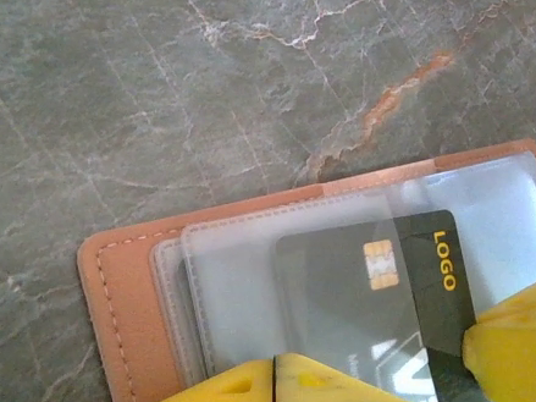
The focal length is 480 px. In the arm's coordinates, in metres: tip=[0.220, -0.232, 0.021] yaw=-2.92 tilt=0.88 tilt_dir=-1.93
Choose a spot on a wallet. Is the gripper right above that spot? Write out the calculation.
Wallet: at (138, 340)
Going straight down, the gripper lands at: (252, 376)
Gap right in the picture ≈ -0.026 m
Gap up in the picture ≈ 0.008 m
Picture right, in the arm's axes = (cos(yaw), sin(yaw)) = (cos(-2.92), sin(-2.92)) = (-0.976, -0.220)
Picture up, in the arm's axes = (-sin(yaw), cos(yaw)) = (0.220, -0.976)
Move = gap right × picture right + gap up × picture up = -0.026 × (-0.976, -0.220) + 0.008 × (0.220, -0.976) = (0.027, -0.002) m
New position = tip + move = (0.220, -0.232) + (0.027, -0.002) = (0.247, -0.234) m
Distance to move = √(0.027² + (-0.002)²) = 0.027 m
Lined up (within 0.02 m)? 0.027 ≥ 0.02, so no
